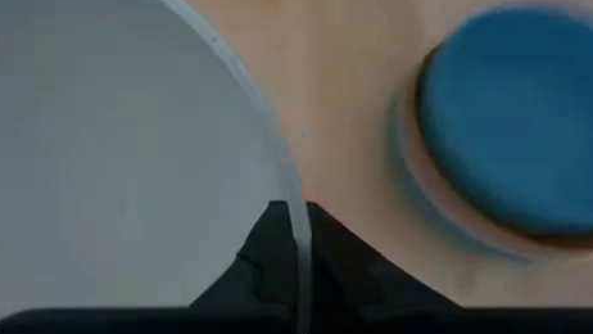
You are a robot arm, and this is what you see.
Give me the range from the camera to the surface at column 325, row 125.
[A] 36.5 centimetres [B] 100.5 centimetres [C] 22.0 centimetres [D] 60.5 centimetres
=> A
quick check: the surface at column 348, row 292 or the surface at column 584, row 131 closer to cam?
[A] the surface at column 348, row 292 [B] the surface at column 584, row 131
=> A
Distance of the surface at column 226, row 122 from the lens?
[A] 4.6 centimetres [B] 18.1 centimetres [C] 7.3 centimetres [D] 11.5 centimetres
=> D
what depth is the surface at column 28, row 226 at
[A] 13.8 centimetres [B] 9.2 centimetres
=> A
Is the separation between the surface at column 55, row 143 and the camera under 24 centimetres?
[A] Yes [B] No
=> A
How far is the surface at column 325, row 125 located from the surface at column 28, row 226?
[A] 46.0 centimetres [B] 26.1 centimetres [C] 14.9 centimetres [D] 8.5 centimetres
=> B
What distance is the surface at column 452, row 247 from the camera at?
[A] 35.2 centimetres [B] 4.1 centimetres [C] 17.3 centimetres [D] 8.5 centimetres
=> A
